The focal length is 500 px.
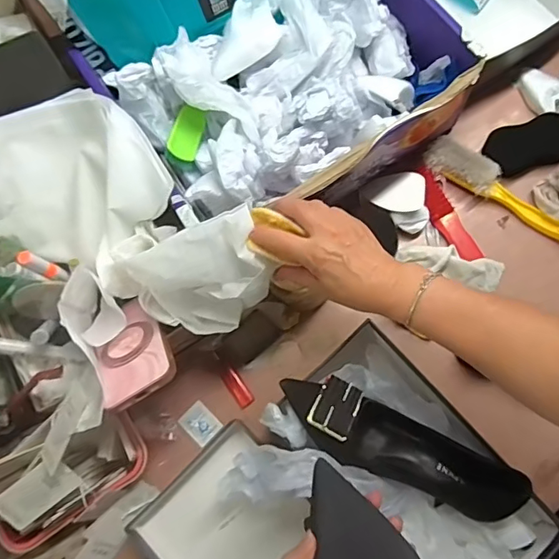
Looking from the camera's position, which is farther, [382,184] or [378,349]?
[382,184]

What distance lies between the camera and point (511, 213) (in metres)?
0.650

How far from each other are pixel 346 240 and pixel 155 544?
40.2cm

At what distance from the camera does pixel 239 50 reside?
1.994ft

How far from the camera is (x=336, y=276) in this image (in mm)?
440

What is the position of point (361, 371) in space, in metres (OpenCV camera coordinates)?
(0.097, 0.105, 0.569)

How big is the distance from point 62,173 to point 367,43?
1.305ft

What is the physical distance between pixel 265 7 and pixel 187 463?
55.7 centimetres

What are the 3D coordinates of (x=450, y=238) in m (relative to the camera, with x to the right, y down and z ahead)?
(0.237, -0.057, 0.659)

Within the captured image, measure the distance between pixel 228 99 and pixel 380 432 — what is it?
41.6 cm

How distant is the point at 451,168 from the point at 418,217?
0.275ft

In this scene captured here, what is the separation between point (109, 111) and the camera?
0.538m

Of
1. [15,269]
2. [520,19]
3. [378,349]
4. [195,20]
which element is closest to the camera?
[15,269]

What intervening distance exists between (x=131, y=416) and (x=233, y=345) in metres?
0.138

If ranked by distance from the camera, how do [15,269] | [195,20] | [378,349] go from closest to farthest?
[15,269] < [378,349] < [195,20]

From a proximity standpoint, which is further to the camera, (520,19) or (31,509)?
(520,19)

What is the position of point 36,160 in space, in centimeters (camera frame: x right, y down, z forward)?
(-26.4, -13.3, 57.9)

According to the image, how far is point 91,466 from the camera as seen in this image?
0.567m

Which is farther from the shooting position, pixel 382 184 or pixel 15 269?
pixel 382 184

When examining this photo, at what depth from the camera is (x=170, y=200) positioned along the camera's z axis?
54.1 centimetres

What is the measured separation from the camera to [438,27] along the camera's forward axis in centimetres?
58.5

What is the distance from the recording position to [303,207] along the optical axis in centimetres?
45.9

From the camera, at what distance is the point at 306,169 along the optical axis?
56.2cm
